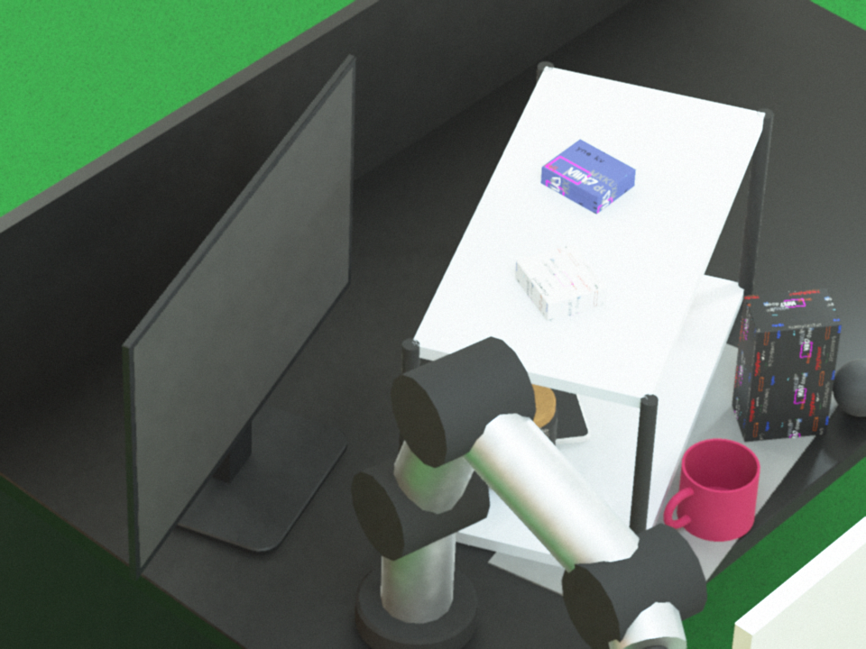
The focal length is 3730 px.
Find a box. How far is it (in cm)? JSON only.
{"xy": [588, 176], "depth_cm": 415.7}
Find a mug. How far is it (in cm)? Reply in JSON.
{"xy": [715, 490], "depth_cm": 411.0}
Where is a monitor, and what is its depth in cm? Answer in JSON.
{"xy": [244, 351], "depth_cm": 407.6}
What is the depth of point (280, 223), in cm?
406.4
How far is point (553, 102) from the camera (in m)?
4.298
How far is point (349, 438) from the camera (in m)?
4.270
